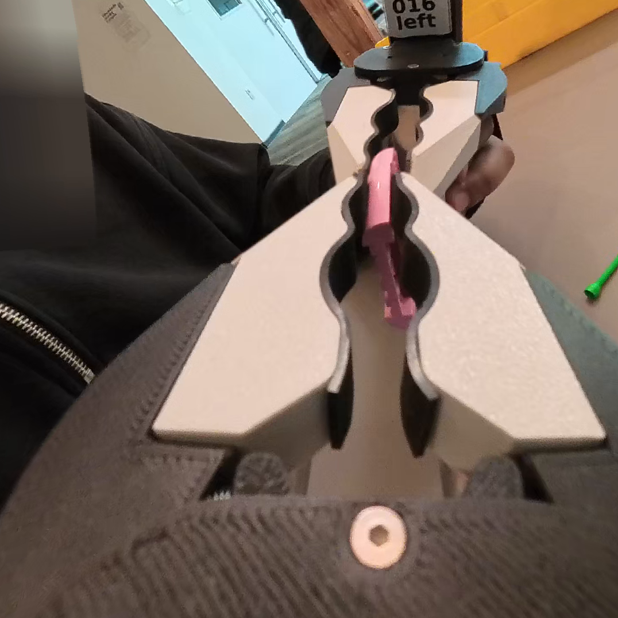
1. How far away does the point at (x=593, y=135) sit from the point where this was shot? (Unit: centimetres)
29.0cm.
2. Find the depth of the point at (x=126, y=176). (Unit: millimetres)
369mm.
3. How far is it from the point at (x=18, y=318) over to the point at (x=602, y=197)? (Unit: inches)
13.1in.
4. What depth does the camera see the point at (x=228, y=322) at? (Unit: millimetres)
86mm.
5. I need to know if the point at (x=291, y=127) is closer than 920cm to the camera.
Yes.
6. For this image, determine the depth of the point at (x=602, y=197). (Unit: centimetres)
25.2cm.
